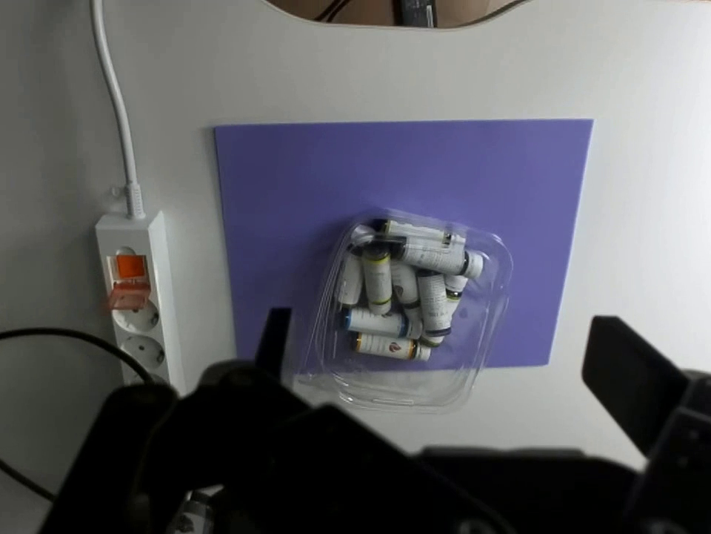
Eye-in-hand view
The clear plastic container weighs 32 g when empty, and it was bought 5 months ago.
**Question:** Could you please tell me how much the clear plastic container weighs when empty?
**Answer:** The clear plastic container weighs 32 g when empty.

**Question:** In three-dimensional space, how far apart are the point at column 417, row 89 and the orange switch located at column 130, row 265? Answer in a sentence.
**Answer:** The actual distance between the point at column 417, row 89 and the orange switch located at column 130, row 265 is close to 11.3 inches.

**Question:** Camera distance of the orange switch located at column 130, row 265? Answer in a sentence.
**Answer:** In this image, the depth of the orange switch located at column 130, row 265 is roughly 18.3 inches.

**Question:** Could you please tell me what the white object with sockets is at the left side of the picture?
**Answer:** It is a power strip.

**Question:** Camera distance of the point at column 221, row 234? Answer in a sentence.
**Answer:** The range from the camera to the point at column 221, row 234 is 19.6 inches.

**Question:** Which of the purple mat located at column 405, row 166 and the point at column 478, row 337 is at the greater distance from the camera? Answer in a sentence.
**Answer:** Given the purple mat located at column 405, row 166 and the point at column 478, row 337, the farther one from the lens is the point at column 478, row 337.

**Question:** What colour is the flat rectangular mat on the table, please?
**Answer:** Purple.

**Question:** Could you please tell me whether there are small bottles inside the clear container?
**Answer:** Yes, there are.

